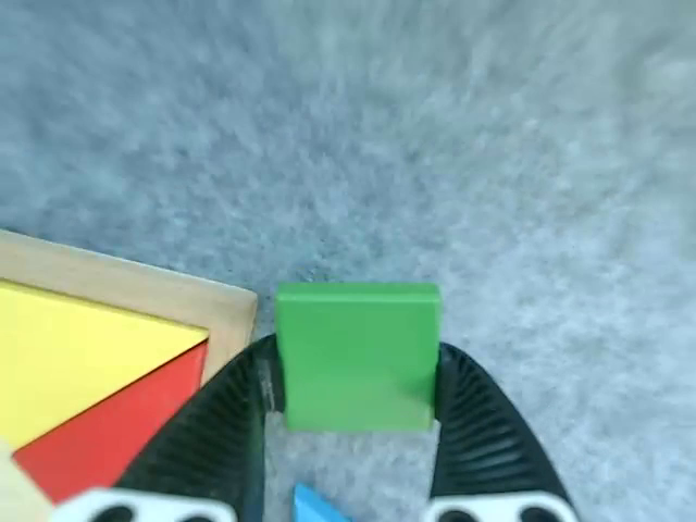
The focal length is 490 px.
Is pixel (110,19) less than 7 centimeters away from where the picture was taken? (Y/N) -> N
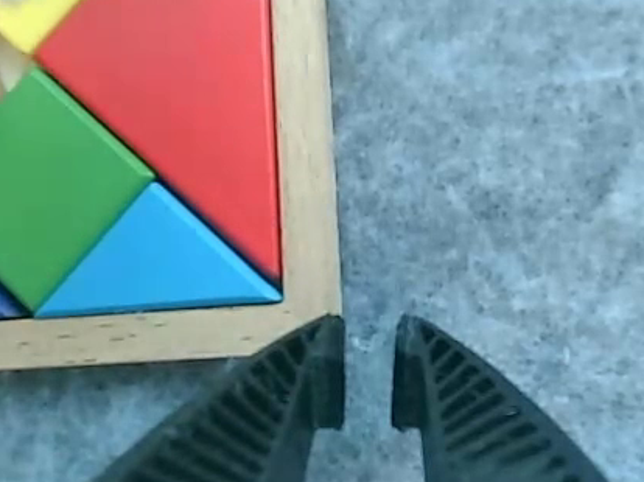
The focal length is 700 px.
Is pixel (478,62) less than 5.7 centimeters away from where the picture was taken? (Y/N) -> N
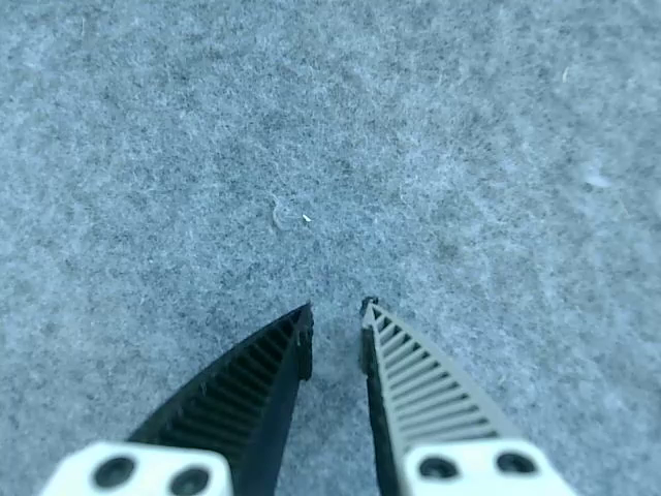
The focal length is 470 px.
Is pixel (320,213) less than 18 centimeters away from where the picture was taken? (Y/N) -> Y
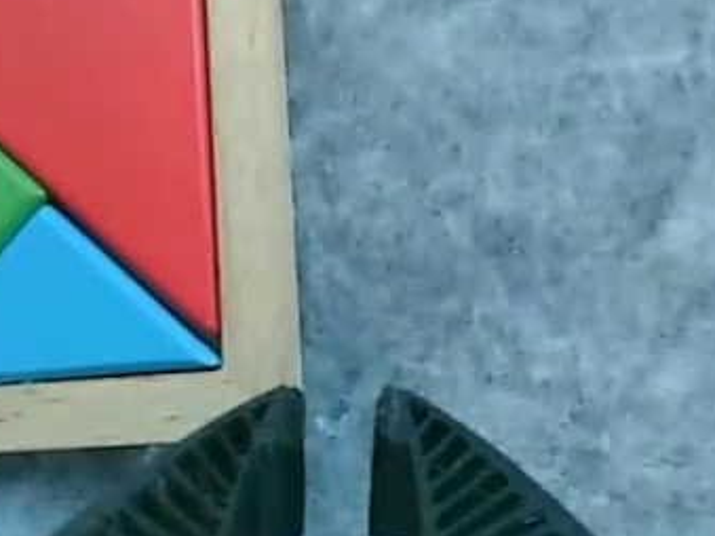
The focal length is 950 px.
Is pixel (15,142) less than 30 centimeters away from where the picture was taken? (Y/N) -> Y
